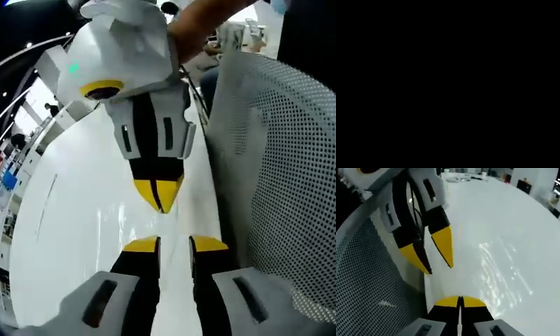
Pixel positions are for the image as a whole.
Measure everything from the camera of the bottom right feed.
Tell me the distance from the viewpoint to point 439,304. Somewhere near 81 mm.
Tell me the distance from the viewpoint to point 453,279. Somewhere near 185 mm.
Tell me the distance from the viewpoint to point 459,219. Somewhere near 302 mm.
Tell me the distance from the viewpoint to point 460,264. Somewhere near 205 mm.
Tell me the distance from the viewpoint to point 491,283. Somewhere near 176 mm.
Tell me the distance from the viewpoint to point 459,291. Somewhere near 171 mm.
